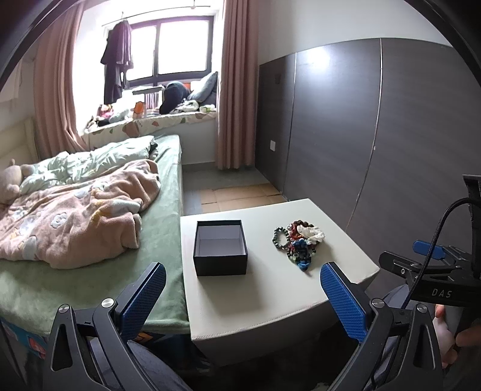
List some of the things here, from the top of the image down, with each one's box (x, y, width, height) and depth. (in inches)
1. pink curtain: [216, 0, 42, 169], 61.9 in
2. grey pillow: [187, 72, 31, 31], 67.0 in
3. bed: [81, 112, 136, 38], 54.5 in
4. black open box: [193, 220, 54, 56], 16.6 in
5. white scrunchie: [297, 225, 28, 20], 17.2 in

